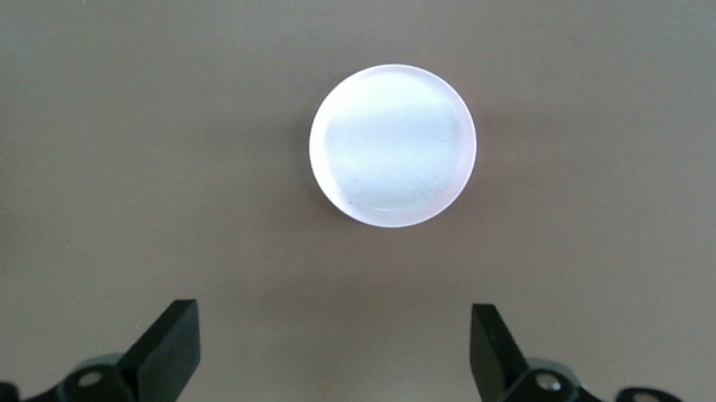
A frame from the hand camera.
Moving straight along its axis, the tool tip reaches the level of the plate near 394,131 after 36.9 centimetres.
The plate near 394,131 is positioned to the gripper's right.
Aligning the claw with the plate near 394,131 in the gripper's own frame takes 4.3 centimetres to the right and 3.4 centimetres up.
